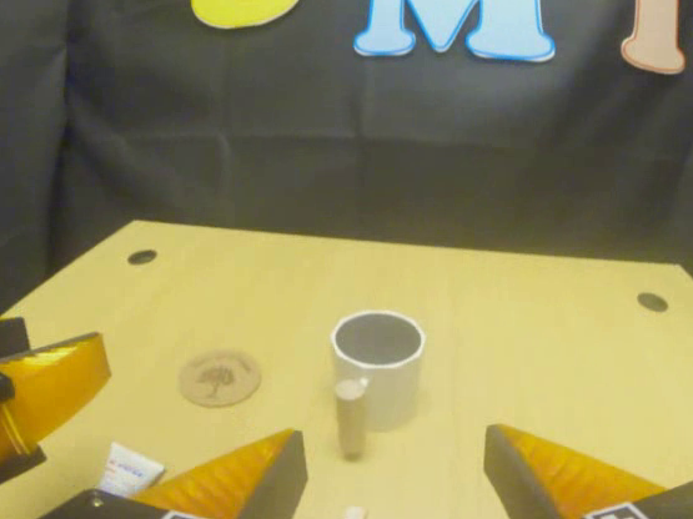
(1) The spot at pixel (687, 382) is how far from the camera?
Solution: The distance from the camera to the spot at pixel (687, 382) is 30.1 cm.
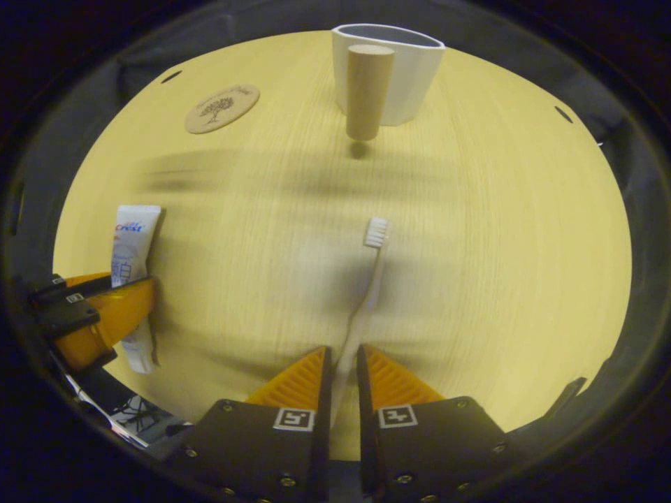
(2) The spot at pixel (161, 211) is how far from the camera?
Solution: The distance from the camera to the spot at pixel (161, 211) is 15.6 cm.
